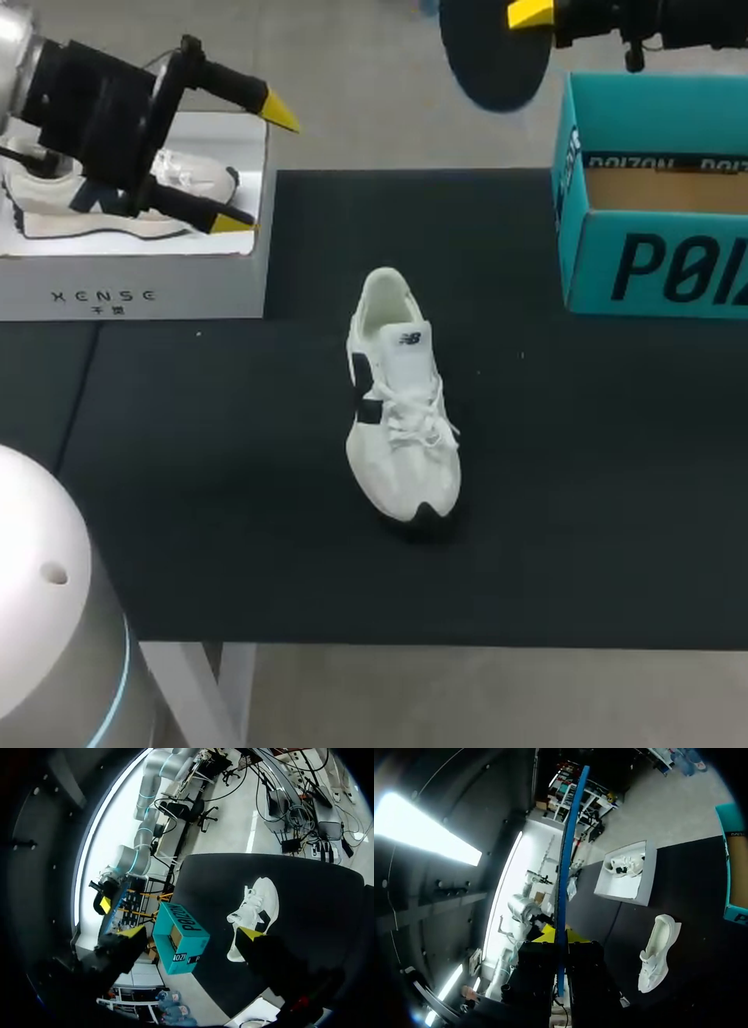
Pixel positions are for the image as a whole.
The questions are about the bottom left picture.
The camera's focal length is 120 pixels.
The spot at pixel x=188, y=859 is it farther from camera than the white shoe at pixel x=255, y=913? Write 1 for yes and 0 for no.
1

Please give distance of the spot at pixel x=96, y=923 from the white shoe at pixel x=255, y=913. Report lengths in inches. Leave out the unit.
153.8

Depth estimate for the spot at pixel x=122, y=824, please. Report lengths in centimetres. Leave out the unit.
252.6

